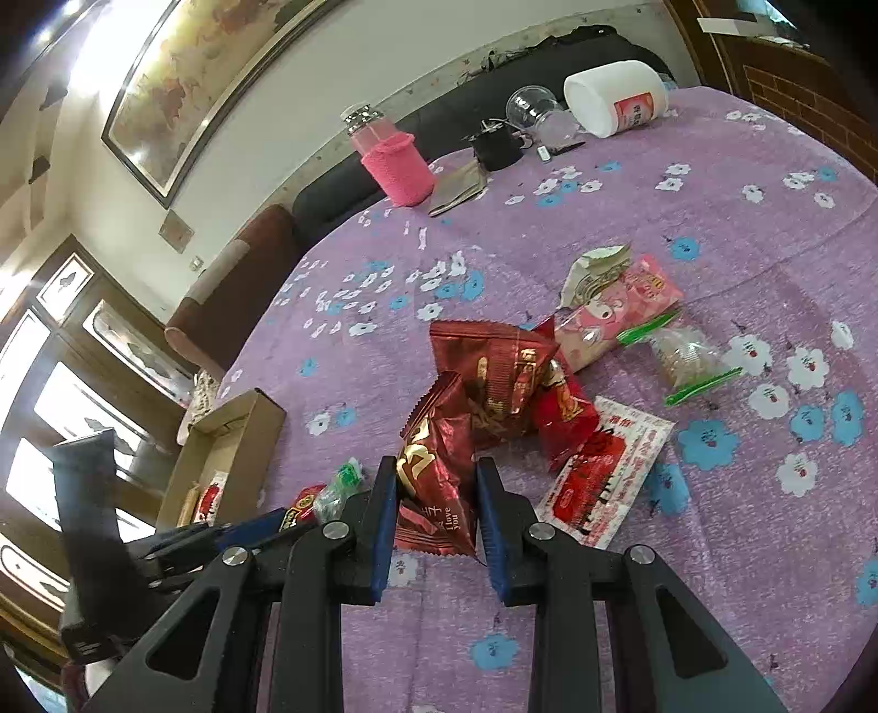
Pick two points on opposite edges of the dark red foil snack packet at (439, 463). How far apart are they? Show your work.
Physical span ≈ 2.6 cm
Edges: (397, 462), (473, 464)
Apparent span = sqrt((473 - 397)^2 + (464 - 462)^2) = 76 px
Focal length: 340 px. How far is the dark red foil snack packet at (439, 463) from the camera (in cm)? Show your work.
Depth = focal length * physical span / apparent span = 340 * 2.6 / 76 = 11.6 cm
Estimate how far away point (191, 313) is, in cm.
110.6
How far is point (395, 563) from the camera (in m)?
0.151
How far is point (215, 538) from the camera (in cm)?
16.4
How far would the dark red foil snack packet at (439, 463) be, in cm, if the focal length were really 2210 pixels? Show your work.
Depth = focal length * physical span / apparent span = 2210 * 2.6 / 76 = 75.6 cm
